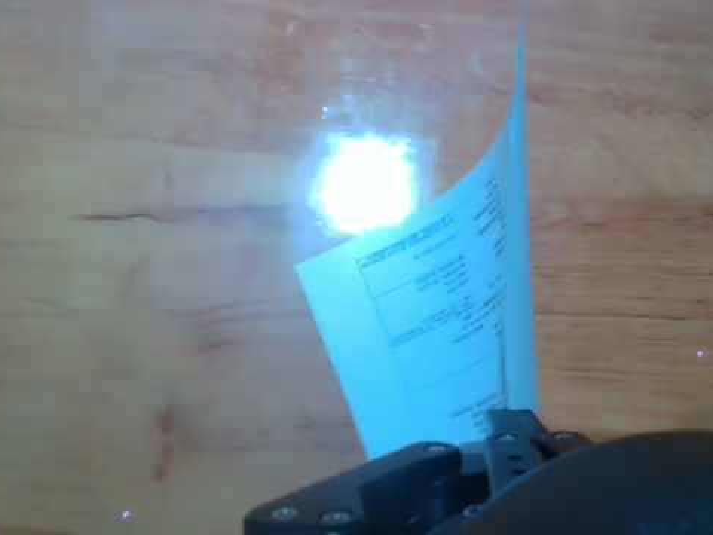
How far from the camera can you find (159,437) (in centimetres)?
46.8

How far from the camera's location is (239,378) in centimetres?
46.6

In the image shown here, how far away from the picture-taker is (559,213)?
451 mm

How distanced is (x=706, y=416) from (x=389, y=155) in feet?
0.900

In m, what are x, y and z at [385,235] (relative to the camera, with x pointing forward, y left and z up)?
(0.464, -0.020, 0.022)

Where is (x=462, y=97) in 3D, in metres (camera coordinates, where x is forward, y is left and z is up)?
(0.463, -0.074, 0.118)

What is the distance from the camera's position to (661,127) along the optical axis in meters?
0.447

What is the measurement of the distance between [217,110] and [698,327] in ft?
1.183

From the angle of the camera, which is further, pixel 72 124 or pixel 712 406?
pixel 72 124

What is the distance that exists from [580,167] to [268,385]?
0.854 feet

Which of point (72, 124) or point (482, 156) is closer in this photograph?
point (482, 156)

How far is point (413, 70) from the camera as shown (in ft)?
1.536

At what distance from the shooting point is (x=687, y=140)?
17.51 inches

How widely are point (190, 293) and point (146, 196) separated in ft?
0.246

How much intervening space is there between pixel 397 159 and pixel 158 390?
22.8cm

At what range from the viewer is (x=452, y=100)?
464 mm

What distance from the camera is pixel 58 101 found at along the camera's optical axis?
492 mm

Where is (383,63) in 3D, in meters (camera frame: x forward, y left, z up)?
(0.471, -0.019, 0.143)

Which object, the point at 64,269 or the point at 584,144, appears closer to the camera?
the point at 584,144

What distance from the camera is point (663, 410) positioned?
17.10 inches

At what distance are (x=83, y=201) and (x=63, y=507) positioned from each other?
0.210m
